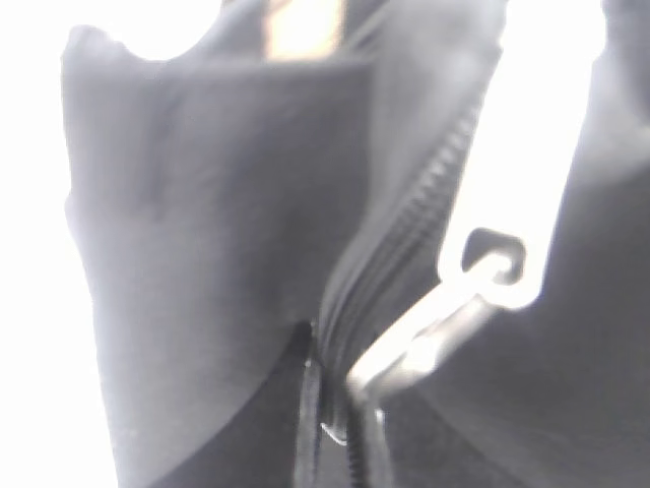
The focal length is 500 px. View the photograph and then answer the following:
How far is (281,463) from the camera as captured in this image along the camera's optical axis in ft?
0.218

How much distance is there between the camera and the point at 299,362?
96 millimetres

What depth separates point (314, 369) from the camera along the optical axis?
95 mm

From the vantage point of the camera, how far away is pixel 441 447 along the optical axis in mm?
71

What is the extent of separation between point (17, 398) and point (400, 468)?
6.83 inches

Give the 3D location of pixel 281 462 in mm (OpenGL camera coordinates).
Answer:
(-6, -31, -67)

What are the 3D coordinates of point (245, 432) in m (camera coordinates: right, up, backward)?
(-0.012, -0.030, -0.075)

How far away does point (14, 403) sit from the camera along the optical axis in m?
0.184

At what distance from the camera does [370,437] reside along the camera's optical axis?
0.245 feet

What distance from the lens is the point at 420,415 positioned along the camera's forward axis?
80 mm

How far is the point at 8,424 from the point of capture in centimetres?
18.0

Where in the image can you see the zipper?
(406,255)
